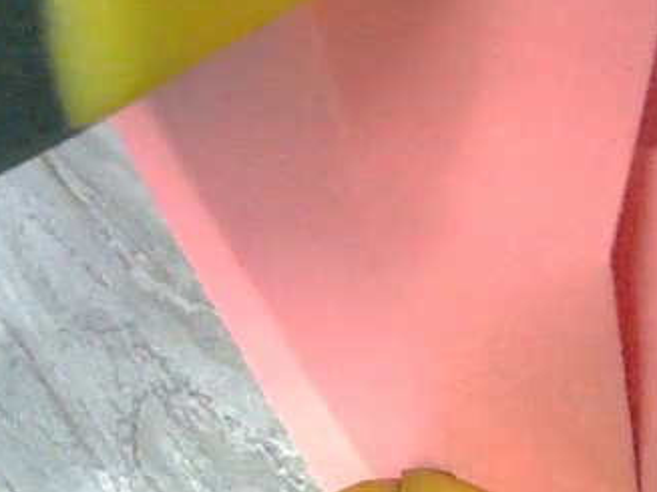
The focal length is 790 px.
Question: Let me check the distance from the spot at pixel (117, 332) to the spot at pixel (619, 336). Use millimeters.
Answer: Roughly 101 mm.

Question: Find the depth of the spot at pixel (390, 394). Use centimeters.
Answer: It's 9.2 cm away.

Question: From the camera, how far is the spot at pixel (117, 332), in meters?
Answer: It's about 0.145 m away.

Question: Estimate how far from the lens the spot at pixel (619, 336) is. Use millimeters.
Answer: 67 mm from the camera.

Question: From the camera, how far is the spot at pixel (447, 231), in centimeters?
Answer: Somewhere near 7.9 cm.

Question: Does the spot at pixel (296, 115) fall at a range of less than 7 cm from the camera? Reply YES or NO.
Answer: NO

